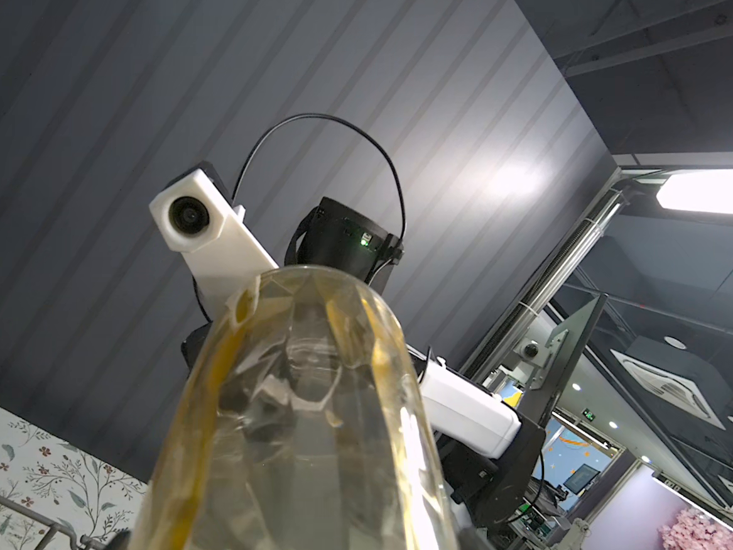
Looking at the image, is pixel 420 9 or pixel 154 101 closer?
pixel 154 101

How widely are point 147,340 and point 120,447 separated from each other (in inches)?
7.20

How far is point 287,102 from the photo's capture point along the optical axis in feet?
2.10

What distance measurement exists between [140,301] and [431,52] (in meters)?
0.58

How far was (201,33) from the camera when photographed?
1.885ft

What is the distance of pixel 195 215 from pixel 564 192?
809 mm

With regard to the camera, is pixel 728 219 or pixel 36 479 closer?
pixel 36 479

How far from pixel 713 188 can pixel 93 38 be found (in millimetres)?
908

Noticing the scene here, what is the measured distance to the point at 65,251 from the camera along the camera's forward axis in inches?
21.50

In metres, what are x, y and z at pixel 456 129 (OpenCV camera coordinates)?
(0.139, -0.221, 0.759)

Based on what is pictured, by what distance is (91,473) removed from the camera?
1.754ft

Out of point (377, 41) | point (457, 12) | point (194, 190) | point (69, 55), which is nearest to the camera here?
point (194, 190)

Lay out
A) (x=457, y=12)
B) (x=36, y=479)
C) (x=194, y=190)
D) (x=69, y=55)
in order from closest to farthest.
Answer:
(x=194, y=190), (x=36, y=479), (x=69, y=55), (x=457, y=12)

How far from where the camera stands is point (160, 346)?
623 mm

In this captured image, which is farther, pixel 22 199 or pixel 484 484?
pixel 22 199

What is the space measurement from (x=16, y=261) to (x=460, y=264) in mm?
718

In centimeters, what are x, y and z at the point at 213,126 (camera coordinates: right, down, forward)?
(-22.5, -20.1, 60.1)

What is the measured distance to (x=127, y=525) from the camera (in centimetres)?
51.1

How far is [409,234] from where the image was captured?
0.76 metres

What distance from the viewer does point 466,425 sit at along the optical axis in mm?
424

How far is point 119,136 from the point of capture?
552mm

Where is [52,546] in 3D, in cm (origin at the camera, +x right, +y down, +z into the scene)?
(-35.7, 29.0, 40.5)

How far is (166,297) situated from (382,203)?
14.90 inches
